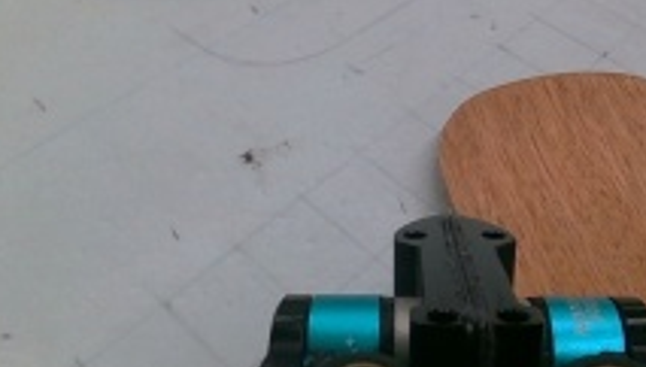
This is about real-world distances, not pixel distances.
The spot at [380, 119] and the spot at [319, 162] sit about 22 millimetres from each other.
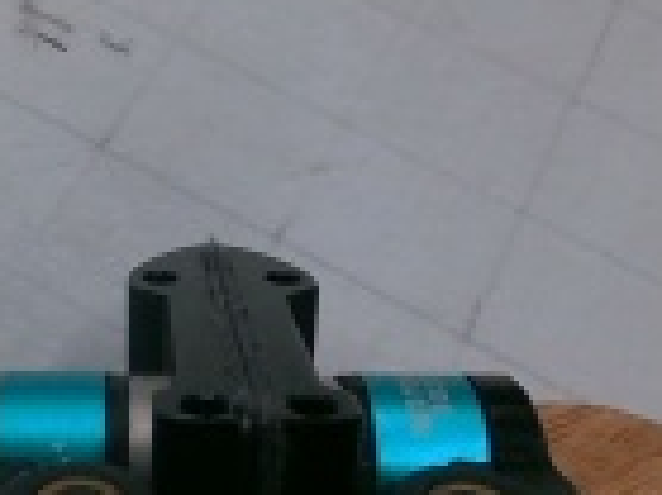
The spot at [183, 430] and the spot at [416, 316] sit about 55 millimetres from each other.
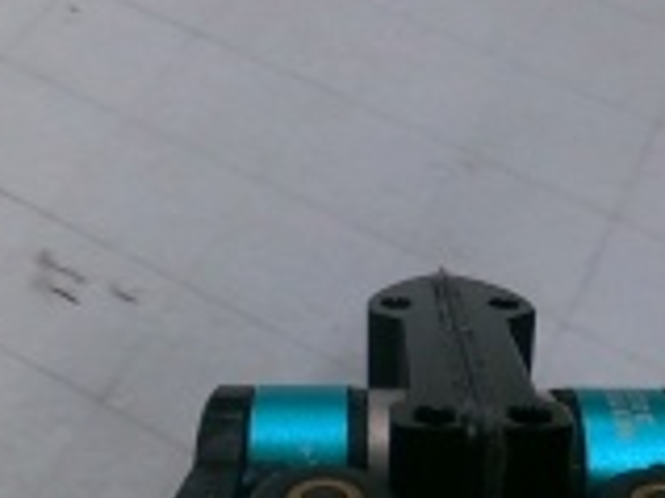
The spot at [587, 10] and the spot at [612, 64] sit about 12 millimetres from each other.
